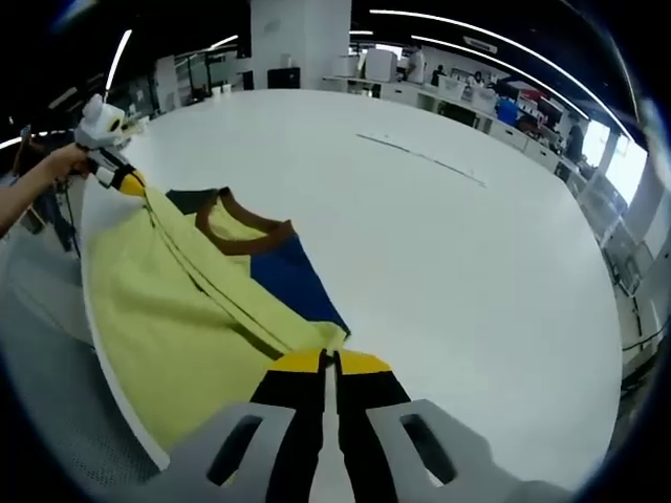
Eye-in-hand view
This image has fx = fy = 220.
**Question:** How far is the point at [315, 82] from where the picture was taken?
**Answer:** Roughly 219.3 centimetres from the viewpoint.

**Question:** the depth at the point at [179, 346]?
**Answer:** Somewhere near 13.2 centimetres.

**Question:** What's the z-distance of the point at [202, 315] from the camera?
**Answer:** Approximately 14.7 centimetres.

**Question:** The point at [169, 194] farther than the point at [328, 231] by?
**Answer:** Around 4.5 centimetres, I think.

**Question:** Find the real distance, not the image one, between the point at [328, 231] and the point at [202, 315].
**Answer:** ~14.8 centimetres

